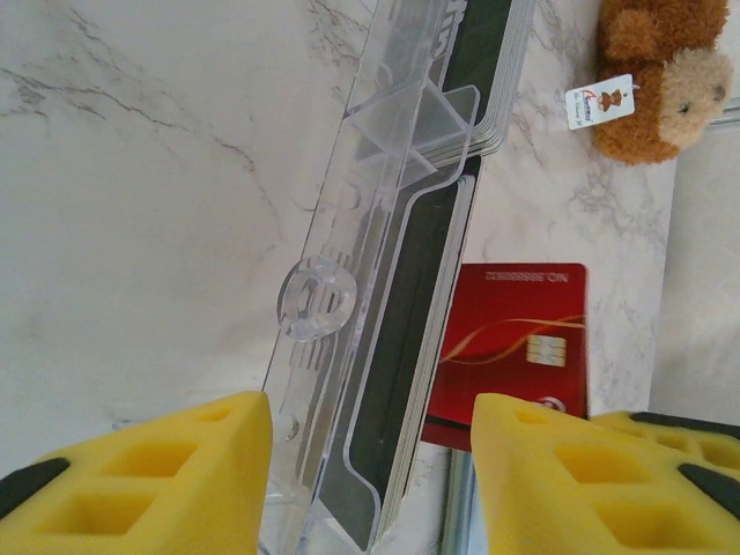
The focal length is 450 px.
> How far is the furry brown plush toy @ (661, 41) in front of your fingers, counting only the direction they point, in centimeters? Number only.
35.2
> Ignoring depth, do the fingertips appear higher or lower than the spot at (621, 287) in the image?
lower
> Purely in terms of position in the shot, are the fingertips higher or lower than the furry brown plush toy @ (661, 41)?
lower
